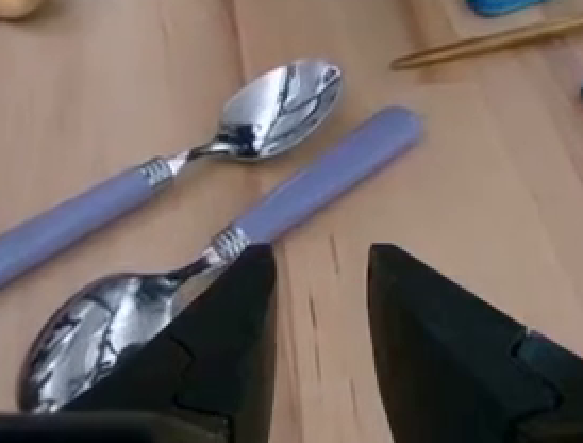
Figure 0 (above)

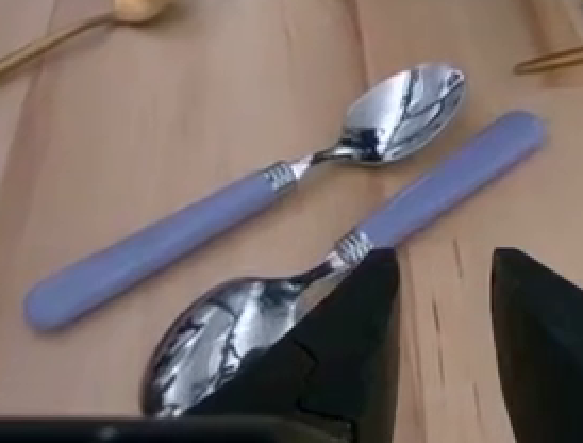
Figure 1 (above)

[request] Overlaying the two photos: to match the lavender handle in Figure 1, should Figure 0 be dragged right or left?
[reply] right
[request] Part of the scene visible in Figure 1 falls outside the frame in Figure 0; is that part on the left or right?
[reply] left
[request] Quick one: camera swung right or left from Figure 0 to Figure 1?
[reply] left
